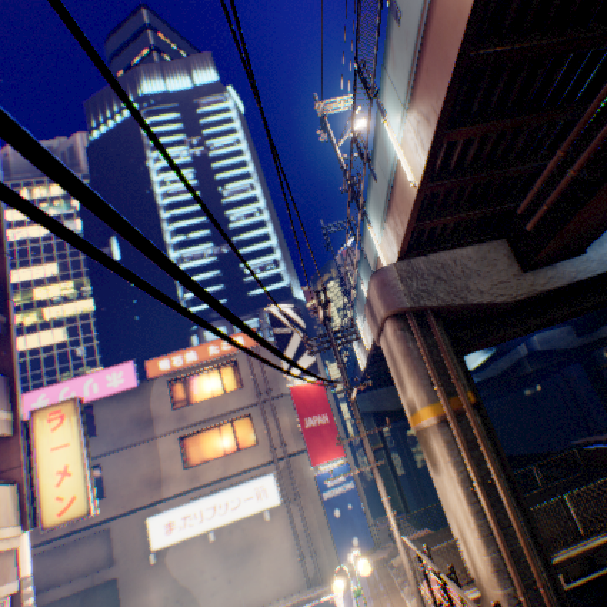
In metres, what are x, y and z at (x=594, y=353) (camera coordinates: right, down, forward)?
(35.80, 6.10, 52.65)

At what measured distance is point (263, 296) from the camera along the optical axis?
185 feet

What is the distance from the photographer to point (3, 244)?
1661 cm

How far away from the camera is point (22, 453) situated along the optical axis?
1423 centimetres

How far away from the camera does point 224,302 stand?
5652 centimetres

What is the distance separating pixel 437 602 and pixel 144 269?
55.0 meters

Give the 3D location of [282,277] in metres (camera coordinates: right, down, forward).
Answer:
(-2.43, -3.29, 57.11)

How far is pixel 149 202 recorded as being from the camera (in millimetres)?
61930

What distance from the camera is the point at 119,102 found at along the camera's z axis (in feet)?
223

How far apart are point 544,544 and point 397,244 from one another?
9.84m

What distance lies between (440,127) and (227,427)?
20.1 meters

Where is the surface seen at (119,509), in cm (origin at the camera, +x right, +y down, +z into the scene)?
(-861, 972, 2315)

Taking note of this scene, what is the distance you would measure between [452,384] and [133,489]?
1768 centimetres

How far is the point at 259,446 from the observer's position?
23.6m

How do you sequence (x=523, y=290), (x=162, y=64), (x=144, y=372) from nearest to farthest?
(x=523, y=290) → (x=144, y=372) → (x=162, y=64)

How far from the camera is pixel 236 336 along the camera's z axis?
83.6 ft

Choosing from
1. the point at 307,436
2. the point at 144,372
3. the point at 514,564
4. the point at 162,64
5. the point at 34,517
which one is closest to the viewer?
the point at 514,564

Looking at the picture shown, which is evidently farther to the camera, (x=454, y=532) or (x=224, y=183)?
(x=224, y=183)

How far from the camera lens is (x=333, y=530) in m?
22.5

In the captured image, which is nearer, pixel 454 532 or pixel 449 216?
pixel 449 216

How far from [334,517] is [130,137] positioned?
59.9m

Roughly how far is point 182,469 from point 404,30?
21693mm

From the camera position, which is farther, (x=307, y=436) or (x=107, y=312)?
(x=107, y=312)
